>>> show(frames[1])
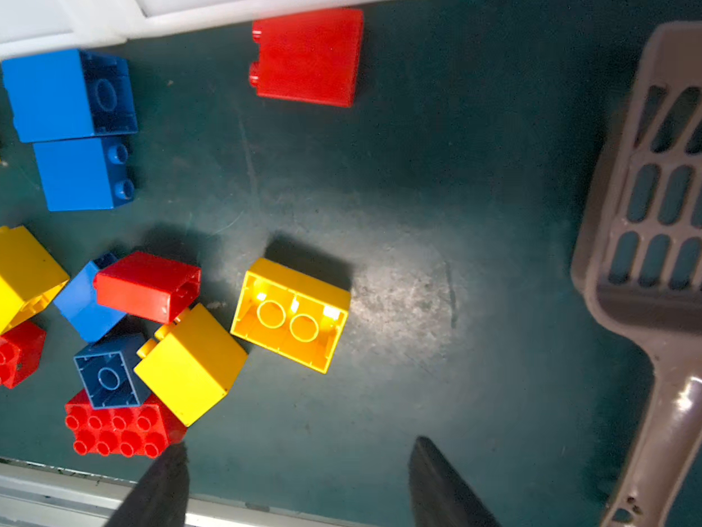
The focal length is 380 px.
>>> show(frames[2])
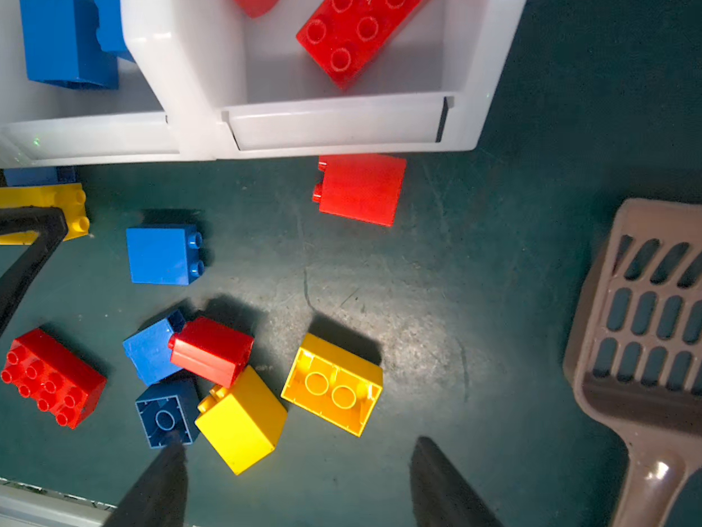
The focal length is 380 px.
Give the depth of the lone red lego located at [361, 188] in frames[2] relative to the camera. approx. 0.193 m
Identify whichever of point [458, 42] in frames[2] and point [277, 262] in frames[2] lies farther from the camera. point [277, 262] in frames[2]
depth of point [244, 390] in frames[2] approx. 0.218 m
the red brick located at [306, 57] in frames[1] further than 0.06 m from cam yes
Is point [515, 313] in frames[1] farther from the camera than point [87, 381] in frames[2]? no
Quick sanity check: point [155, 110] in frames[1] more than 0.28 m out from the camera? no
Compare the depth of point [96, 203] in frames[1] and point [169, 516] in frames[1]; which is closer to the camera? point [169, 516] in frames[1]
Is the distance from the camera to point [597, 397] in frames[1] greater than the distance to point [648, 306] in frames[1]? yes
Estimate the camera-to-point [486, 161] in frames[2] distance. approx. 0.202 m
